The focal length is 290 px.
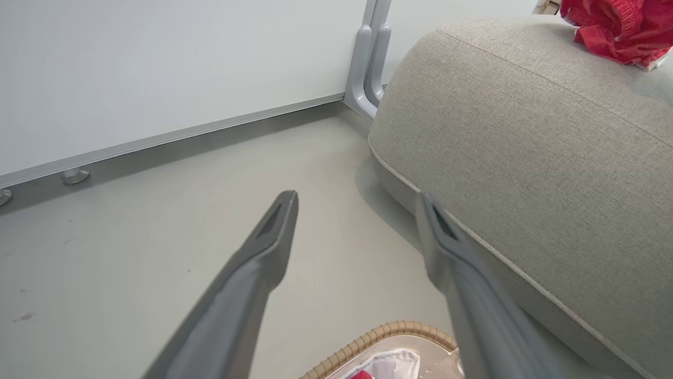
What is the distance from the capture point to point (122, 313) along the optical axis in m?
0.361

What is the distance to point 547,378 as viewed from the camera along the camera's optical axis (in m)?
0.051

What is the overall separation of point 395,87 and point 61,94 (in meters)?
0.444

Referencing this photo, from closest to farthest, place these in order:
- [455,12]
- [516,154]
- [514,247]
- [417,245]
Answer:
1. [516,154]
2. [514,247]
3. [417,245]
4. [455,12]

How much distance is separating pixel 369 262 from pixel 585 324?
29.5 cm

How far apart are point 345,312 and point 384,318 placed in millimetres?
57

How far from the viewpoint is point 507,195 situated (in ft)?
1.163

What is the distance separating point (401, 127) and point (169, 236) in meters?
0.386

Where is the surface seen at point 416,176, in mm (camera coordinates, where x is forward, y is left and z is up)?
(446, -124, 20)

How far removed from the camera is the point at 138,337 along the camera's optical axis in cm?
34.7

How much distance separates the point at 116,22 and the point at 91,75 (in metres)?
0.076

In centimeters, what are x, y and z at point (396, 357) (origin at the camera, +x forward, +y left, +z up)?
(27.9, -5.8, -16.1)

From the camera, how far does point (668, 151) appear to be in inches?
10.06

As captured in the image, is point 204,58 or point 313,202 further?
point 313,202

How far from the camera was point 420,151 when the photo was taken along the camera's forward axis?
425 millimetres

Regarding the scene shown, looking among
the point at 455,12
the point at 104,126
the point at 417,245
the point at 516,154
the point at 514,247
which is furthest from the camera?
the point at 455,12

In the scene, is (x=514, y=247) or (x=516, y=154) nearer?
(x=516, y=154)

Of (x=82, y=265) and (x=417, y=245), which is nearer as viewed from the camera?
(x=82, y=265)

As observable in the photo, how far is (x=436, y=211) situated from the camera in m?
0.096

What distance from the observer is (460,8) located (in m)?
0.810

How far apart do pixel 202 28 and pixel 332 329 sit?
465 millimetres

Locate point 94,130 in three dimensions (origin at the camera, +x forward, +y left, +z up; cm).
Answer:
(41.4, 34.2, 8.4)

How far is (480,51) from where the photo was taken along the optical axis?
13.86 inches
